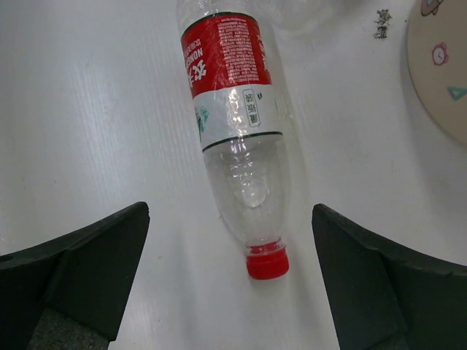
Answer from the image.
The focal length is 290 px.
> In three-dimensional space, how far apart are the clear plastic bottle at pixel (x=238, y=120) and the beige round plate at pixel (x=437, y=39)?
0.158 m
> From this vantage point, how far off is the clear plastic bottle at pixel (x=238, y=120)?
0.195 m
